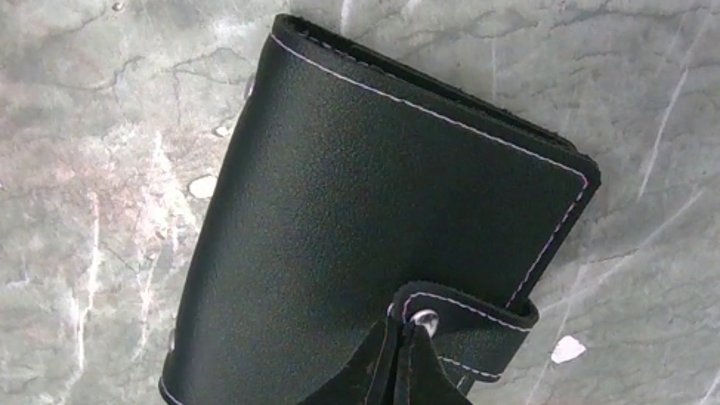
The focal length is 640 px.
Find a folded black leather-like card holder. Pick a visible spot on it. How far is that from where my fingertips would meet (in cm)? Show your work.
Where the fingertips would meet: at (399, 336), depth ≈ 14.9 cm
Folded black leather-like card holder: at (348, 229), depth ≈ 14.3 cm
Forward = object depth - fingertip depth = 14.3 - 14.9 = -0.6 cm
Right of the fingertips ≈ -1.1 cm
Down from the fingertips ≈ -2.4 cm
Total distance = sqrt(forward^2 + right^2 + down^2) = sqrt((-0.6)^2 + (-1.1)^2 + (-2.4)^2) = 2.7 cm
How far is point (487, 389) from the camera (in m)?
0.190
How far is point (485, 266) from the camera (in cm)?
14.7
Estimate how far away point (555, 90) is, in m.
0.144
